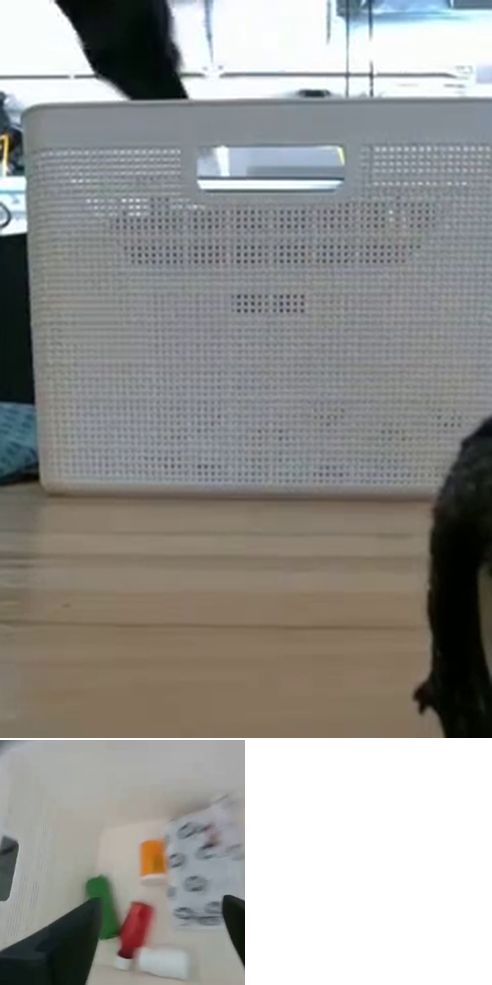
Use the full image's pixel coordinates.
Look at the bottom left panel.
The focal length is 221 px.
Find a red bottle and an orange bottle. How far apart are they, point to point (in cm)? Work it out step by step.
Red bottle: at (135, 928), depth ≈ 33.0 cm
Orange bottle: at (151, 860), depth ≈ 33.5 cm
Gap in the image plane ≈ 10.5 cm
Depth gap = 33.5 - 33.0 = 0.5 cm
Distance = sqrt(gap in the image plane^2 + depth gap^2) = sqrt(10.5^2 + 0.5^2) = 10.5 cm
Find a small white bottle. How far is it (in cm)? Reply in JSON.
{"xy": [163, 962], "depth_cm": 31.2}
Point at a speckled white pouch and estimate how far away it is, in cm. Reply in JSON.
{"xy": [203, 862], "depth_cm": 29.5}
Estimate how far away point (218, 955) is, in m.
0.290
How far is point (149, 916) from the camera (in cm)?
33.7
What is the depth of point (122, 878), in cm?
37.9
